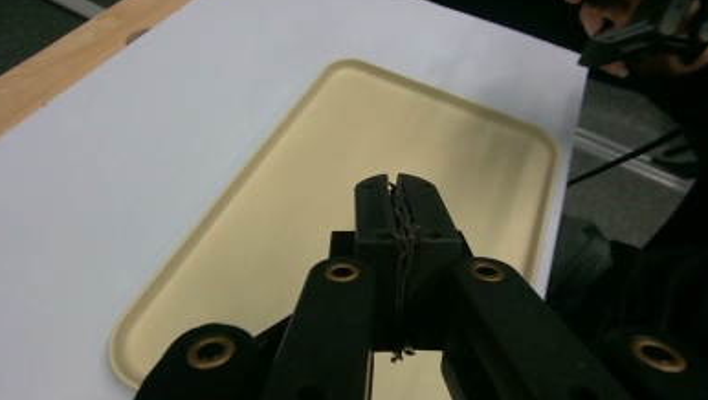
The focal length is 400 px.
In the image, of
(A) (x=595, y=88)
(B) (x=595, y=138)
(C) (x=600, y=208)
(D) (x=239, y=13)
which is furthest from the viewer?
(A) (x=595, y=88)

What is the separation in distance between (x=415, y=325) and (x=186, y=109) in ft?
1.287

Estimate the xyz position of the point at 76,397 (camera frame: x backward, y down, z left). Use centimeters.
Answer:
(-25.8, 12.8, 18.1)

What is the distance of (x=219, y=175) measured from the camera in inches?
14.40

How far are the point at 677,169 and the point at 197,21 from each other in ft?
4.855

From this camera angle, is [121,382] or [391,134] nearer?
[121,382]

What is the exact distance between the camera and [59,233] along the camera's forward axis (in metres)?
0.319

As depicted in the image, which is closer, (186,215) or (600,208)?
(186,215)

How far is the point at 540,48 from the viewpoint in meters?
0.529

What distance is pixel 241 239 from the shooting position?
330 millimetres

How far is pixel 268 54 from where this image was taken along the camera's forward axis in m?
0.469

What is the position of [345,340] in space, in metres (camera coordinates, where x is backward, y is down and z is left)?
(-0.057, 0.020, 0.001)

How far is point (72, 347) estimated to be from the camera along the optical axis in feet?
0.896

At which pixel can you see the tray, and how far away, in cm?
(268, 204), 35.2 cm

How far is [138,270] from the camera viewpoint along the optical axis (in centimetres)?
30.8

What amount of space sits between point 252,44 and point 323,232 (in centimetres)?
27.1

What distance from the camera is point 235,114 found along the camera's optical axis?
0.409 m

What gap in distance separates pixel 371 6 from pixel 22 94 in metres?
0.425
